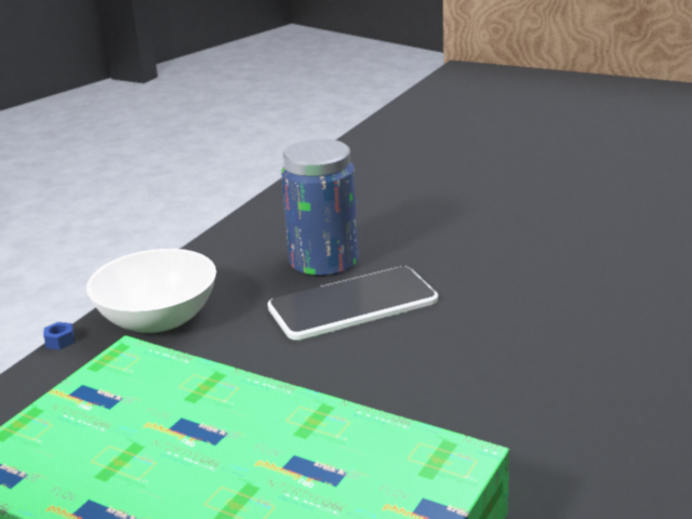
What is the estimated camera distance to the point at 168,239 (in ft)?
8.670

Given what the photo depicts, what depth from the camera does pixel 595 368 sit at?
822 millimetres

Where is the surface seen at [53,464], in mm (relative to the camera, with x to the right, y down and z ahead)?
(-197, 138, 655)

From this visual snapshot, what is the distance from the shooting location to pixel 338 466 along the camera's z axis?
637 mm

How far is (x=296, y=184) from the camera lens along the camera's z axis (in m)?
0.943

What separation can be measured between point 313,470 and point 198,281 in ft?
1.179

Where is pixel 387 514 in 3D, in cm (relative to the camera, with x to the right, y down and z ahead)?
(2.6, 15.6, 59.5)

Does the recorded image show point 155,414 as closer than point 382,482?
No

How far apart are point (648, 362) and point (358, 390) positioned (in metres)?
0.248

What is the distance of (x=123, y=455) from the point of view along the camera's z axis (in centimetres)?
65.9

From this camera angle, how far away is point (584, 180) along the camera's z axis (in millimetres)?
1172

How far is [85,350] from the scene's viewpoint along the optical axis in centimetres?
89.0

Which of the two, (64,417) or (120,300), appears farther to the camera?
(120,300)

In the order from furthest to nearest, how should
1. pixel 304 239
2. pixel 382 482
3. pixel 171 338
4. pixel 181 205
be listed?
pixel 181 205, pixel 304 239, pixel 171 338, pixel 382 482

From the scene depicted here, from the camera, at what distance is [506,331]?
2.889ft

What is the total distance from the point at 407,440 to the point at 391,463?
0.084ft

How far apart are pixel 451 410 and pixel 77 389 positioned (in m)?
0.292
